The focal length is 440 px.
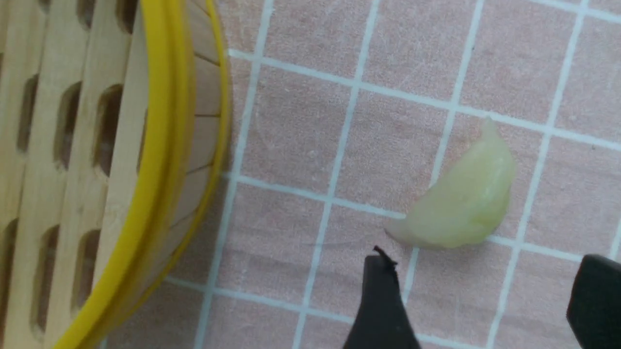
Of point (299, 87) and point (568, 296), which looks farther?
point (299, 87)

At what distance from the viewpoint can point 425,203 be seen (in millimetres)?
187

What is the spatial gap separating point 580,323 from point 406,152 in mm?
101

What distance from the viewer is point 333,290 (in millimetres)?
194

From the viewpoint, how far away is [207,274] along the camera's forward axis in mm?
193

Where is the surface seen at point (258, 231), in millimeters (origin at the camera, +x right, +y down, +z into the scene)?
(-24, 23, 192)

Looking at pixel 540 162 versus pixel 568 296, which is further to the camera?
pixel 540 162

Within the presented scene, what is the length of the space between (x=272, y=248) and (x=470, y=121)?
0.337 feet

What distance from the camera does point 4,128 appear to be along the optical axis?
6.34 inches

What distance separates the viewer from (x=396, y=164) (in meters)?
0.192

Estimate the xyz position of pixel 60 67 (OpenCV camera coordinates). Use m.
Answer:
(-0.092, -0.041, 0.159)

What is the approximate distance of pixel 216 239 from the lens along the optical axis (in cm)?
19.3

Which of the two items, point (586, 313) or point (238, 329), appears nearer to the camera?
point (586, 313)

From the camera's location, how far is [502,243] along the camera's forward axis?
19.4 cm

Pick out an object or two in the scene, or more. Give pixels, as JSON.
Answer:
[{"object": "steamer", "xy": [165, 146]}]

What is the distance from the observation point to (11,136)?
0.529 feet

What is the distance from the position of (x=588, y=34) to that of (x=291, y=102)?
13.1 cm

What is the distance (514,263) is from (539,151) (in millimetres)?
51
